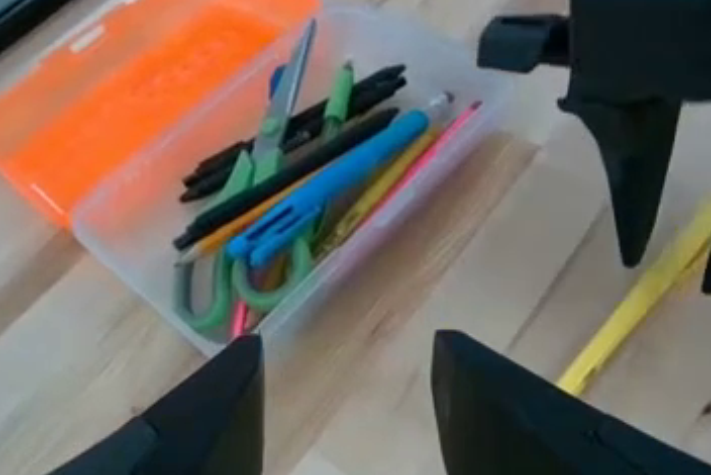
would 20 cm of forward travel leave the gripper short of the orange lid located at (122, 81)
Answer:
Yes.
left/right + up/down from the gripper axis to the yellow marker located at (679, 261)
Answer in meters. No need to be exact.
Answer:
Right by 0.16 m; down by 0.05 m.
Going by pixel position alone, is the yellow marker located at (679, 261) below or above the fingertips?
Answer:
Above.
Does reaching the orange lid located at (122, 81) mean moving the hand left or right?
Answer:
Left.
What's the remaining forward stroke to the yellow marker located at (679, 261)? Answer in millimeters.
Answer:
Approx. 178 mm.
